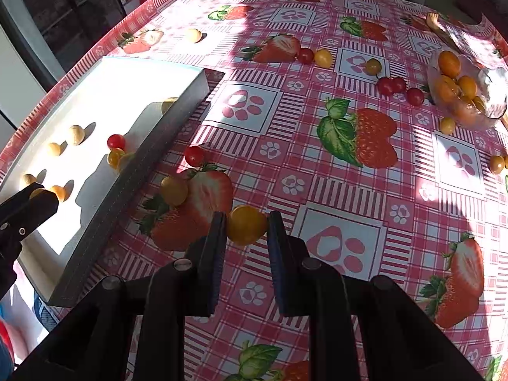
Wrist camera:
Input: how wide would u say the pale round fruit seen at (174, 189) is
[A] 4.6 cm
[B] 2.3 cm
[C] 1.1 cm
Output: B
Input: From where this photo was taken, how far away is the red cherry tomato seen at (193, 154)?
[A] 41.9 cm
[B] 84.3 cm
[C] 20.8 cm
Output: C
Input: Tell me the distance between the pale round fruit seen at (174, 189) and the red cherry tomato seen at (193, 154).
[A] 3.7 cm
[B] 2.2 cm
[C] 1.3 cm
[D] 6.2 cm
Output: A
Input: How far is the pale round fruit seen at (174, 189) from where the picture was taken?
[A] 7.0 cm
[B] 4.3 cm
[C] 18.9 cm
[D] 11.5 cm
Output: C
